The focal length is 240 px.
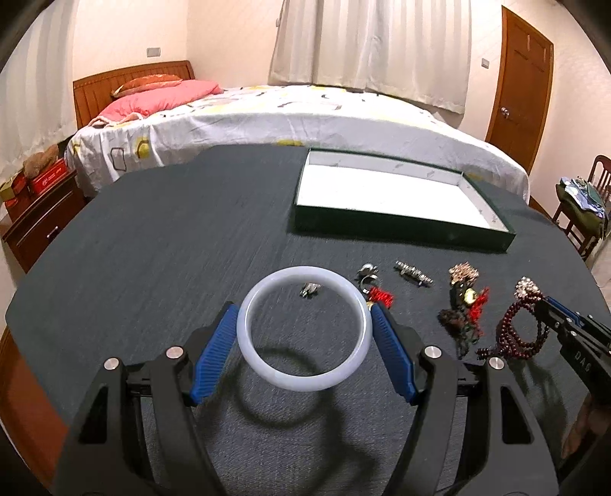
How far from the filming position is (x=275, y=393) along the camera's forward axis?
142 millimetres

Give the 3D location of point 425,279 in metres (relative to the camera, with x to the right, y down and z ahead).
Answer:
(0.123, 0.033, 0.218)

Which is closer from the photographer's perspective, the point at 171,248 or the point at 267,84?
the point at 171,248

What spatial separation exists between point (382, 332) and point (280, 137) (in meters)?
0.62

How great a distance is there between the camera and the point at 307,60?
4.804 ft

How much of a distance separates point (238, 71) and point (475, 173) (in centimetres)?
203.7

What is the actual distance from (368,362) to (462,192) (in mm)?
408

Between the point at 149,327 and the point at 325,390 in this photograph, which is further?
the point at 149,327

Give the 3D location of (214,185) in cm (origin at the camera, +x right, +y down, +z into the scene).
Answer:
(-15.2, -10.3, 36.1)

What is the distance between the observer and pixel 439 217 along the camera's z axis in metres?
0.32

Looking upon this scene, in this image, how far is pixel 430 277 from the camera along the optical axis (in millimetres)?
228

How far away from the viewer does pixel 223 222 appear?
286 millimetres

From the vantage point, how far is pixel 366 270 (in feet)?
0.72

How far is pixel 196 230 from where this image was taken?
272 millimetres

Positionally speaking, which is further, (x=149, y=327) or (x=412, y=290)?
(x=412, y=290)

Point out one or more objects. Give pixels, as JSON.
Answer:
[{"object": "pale white bangle", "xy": [304, 371]}]

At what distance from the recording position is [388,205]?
0.33m

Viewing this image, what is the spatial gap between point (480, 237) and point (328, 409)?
0.923 ft
